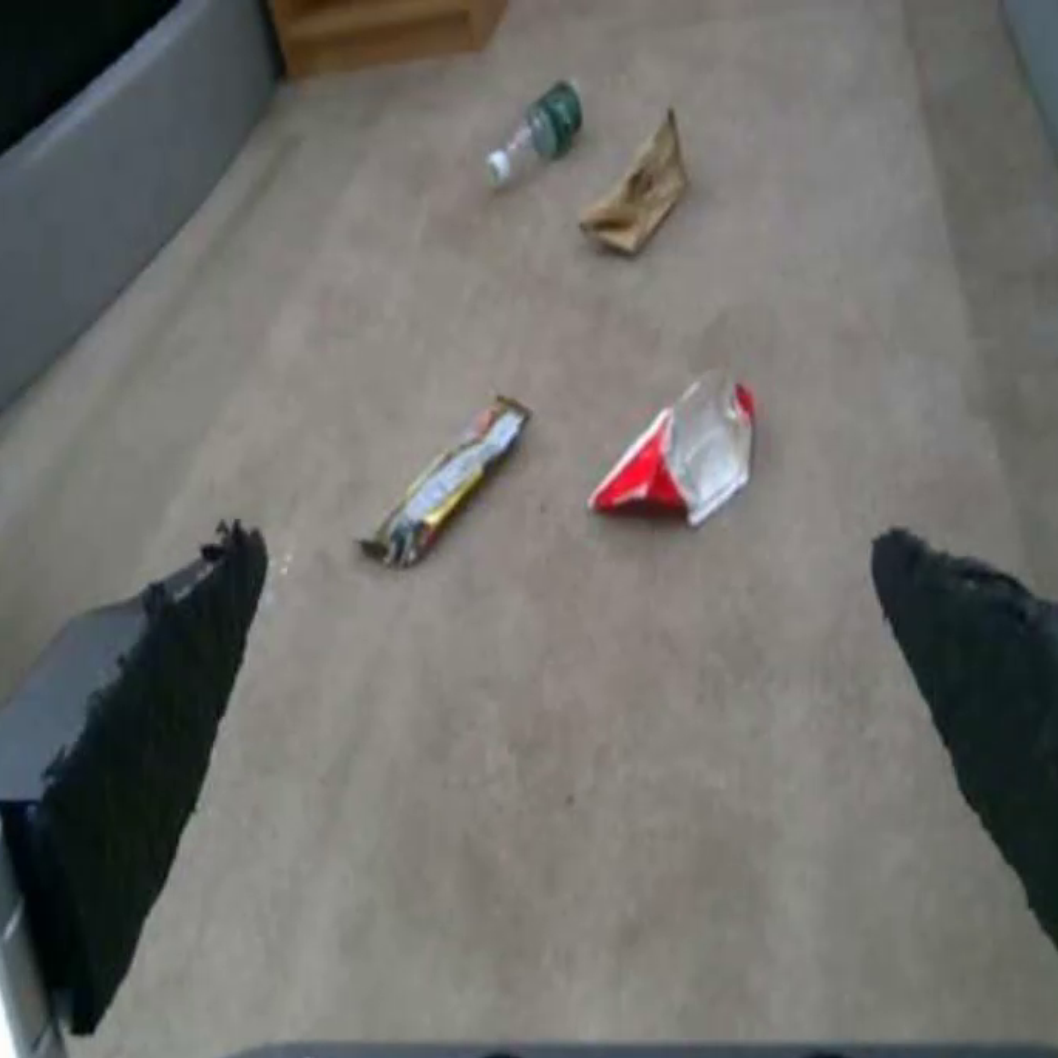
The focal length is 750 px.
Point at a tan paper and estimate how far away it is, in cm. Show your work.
Location: (626, 218)
Opposite edges: (601, 243), (680, 149)
Apparent span = √((680 − 601)² + (243 − 149)²) = 123 px
True span ≈ 15.0 cm
Distance = focal length × true span ÷ apparent span = 750 × 15.0 ÷ 123 = 91.5 cm
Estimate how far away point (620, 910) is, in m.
0.471
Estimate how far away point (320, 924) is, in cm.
50.7
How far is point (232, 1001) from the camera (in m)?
0.489
